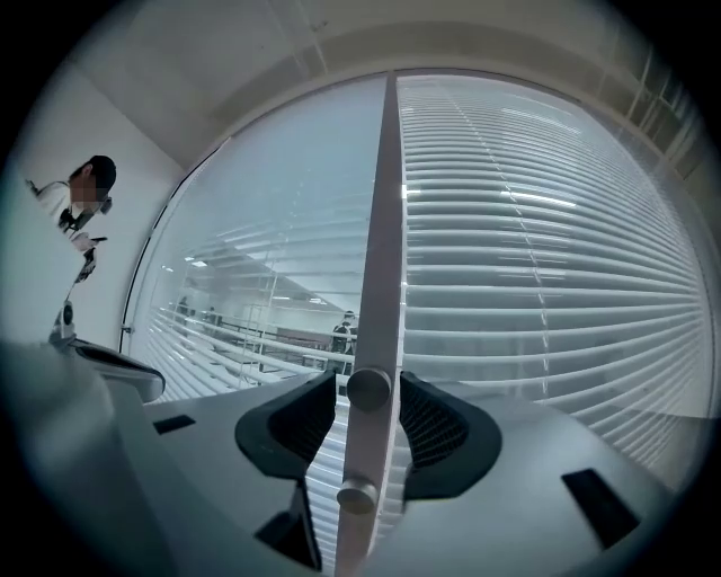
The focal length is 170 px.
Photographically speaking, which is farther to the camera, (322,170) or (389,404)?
(322,170)

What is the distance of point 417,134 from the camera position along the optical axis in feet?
0.738

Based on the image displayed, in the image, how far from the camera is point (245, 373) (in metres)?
0.183

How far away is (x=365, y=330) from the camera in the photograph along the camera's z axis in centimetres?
13.7

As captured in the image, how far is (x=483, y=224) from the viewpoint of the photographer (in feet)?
0.502

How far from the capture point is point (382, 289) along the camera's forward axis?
0.144m

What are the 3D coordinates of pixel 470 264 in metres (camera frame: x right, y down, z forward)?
(0.103, -0.021, 0.145)

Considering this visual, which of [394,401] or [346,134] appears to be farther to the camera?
[346,134]

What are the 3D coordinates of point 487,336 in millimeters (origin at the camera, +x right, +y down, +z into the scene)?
(107, 43, 123)

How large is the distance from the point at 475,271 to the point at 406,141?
236 millimetres

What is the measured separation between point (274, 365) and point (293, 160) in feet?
1.292

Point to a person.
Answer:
(79, 203)

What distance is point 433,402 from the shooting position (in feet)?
0.225

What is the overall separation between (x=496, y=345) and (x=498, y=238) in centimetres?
10.7

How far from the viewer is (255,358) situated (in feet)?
0.618

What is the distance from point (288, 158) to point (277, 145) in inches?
5.53

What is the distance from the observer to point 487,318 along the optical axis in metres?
0.126

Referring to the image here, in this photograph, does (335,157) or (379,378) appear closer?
(379,378)
